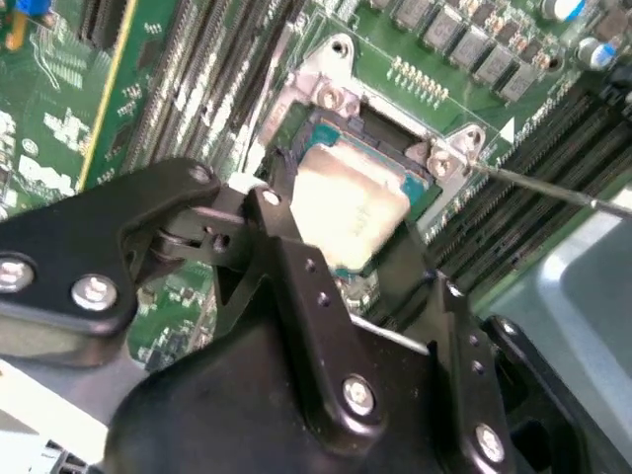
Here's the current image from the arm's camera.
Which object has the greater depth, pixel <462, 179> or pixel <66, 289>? pixel <462, 179>
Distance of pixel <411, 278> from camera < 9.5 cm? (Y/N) N
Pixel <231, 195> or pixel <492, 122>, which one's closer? pixel <231, 195>
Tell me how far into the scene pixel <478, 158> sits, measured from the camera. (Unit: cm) approx. 14.4 cm
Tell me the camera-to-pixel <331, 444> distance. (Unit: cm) approx. 6.1 cm
